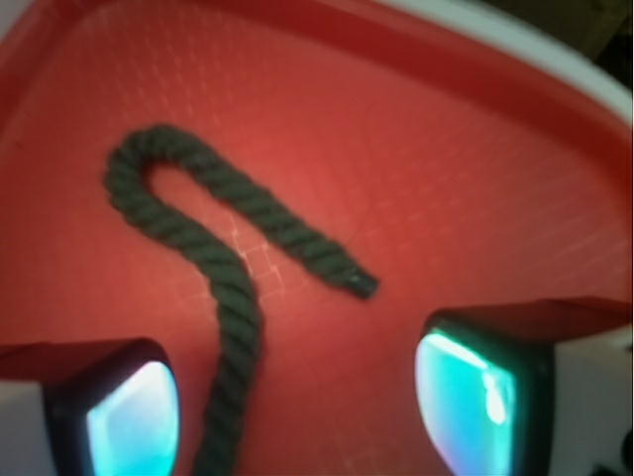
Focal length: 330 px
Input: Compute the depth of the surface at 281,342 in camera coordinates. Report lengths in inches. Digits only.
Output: 4.4
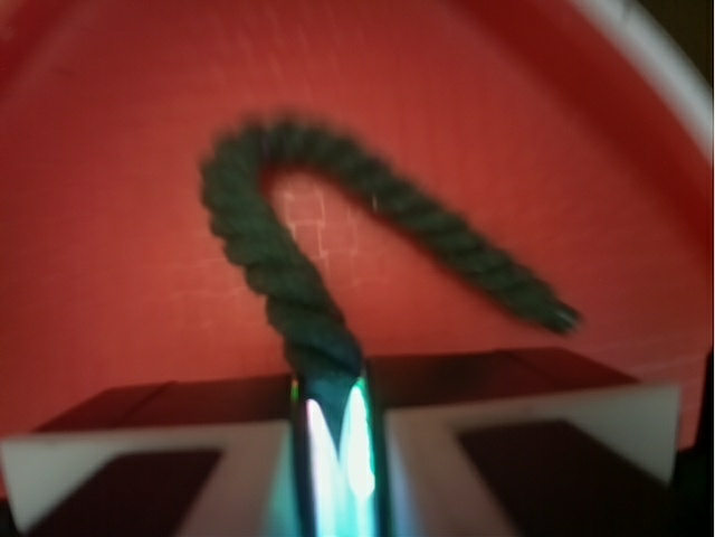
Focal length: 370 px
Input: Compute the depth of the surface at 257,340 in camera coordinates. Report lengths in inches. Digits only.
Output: 4.1
